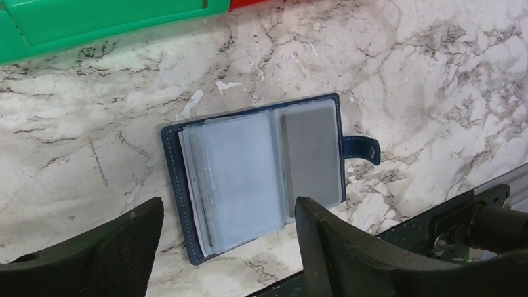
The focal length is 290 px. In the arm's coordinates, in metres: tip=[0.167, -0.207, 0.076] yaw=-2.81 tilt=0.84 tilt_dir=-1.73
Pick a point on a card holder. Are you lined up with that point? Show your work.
Card holder: pixel (258, 173)
Where the gripper would land, going straight down: (191, 181)
Error right in the image ~ 0.051 m
Error up in the image ~ 0.001 m
Image right, in the arm's axes = (cos(yaw), sin(yaw)) = (cos(-2.81), sin(-2.81)) = (-0.946, -0.326)
Image up, in the arm's axes = (-sin(yaw), cos(yaw)) = (0.326, -0.946)
Move = error right * image right + error up * image up = 0.051 * (-0.946, -0.326) + 0.001 * (0.326, -0.946) = (-0.048, -0.018) m
Target = tip + move = (0.167, -0.207) + (-0.048, -0.018) = (0.119, -0.225) m
Length of the move = sqrt((-0.048)**2 + (-0.018)**2) = 0.051 m
Lined up (within 0.02 m)? 0.051 >= 0.02, so no
